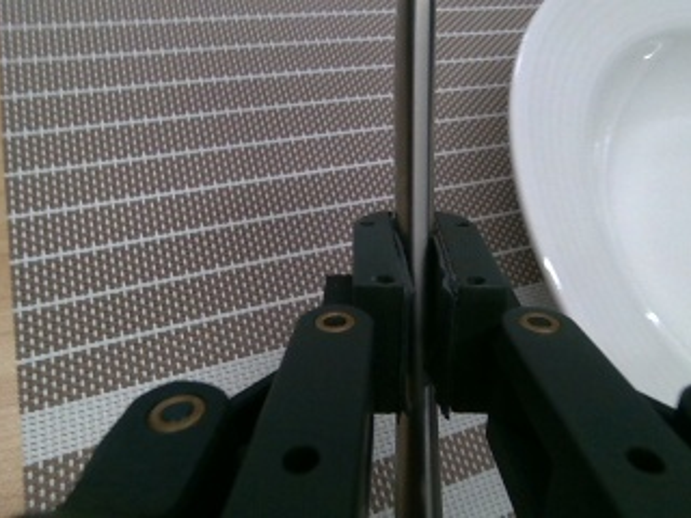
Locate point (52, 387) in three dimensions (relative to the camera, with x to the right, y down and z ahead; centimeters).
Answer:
(-6.8, 3.0, 11.4)

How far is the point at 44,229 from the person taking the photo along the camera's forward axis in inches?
5.00

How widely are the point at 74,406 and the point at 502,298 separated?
100mm

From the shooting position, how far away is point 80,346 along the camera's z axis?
11.8 cm

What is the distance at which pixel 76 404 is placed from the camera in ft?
0.372

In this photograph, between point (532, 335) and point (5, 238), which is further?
point (5, 238)

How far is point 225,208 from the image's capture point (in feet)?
0.448

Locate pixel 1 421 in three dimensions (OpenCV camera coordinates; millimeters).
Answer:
(-77, 37, 110)

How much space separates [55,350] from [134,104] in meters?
0.074

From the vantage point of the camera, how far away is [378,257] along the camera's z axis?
0.087m

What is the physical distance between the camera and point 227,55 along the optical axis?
0.156 m

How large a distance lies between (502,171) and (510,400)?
0.103 meters

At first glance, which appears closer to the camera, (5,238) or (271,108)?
(5,238)

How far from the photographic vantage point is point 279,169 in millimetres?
144

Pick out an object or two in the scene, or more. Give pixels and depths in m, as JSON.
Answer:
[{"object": "thin utensil", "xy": [413, 130], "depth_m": 0.087}]

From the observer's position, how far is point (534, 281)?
0.144 meters

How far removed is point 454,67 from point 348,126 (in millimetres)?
51

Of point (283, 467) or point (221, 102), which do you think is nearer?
point (283, 467)
